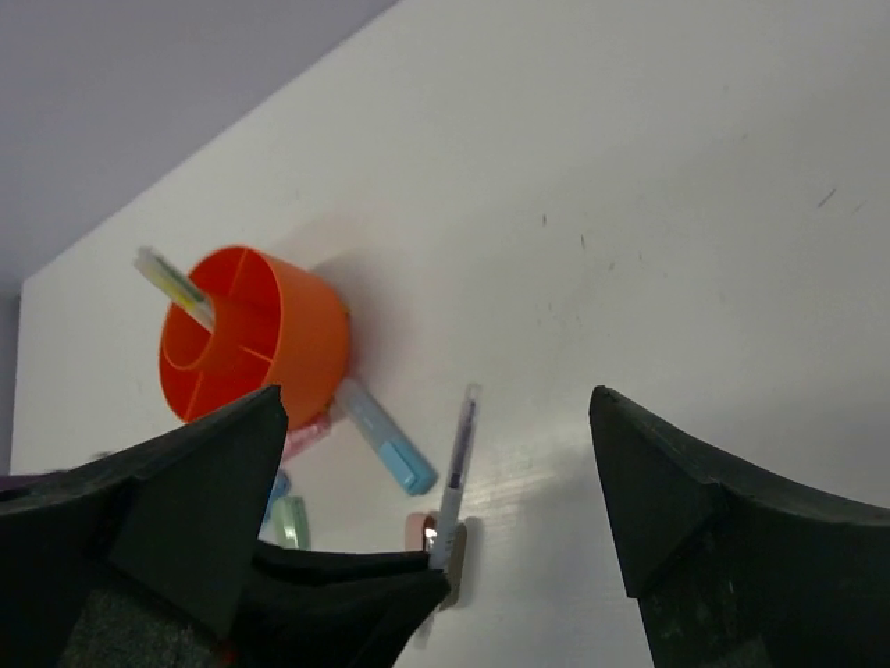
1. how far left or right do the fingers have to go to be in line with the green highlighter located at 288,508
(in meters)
Left 0.139 meters.
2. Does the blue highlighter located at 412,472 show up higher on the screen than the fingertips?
No.
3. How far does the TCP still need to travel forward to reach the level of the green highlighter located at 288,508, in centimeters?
Around 10.0 centimeters.
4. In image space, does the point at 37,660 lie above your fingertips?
No.
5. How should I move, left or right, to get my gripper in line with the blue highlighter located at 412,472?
Left.
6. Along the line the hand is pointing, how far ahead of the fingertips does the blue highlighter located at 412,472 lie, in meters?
Around 0.098 meters.
